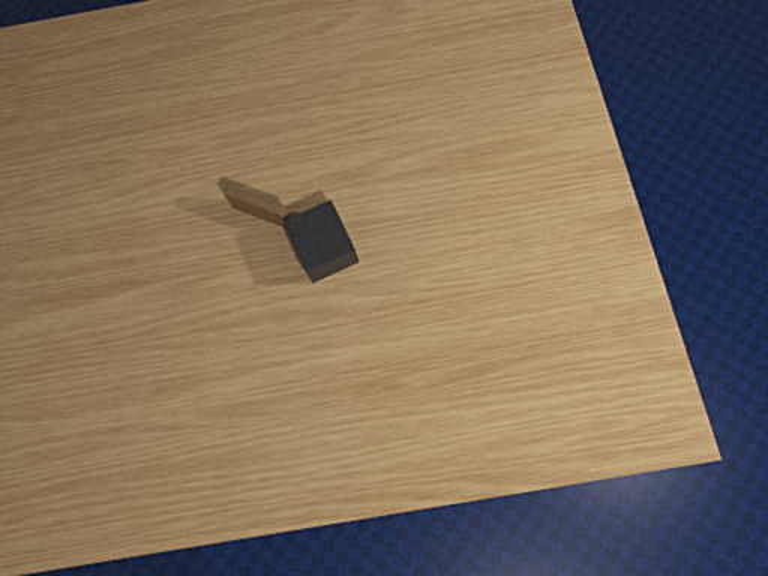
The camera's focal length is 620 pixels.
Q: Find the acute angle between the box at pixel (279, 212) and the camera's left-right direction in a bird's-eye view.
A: 23°
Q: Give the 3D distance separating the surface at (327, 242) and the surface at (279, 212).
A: 51 mm
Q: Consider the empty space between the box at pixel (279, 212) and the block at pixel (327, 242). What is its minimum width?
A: 6 mm
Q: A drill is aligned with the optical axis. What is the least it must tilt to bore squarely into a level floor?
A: 20°
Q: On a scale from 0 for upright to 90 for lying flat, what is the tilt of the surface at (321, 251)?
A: 90°
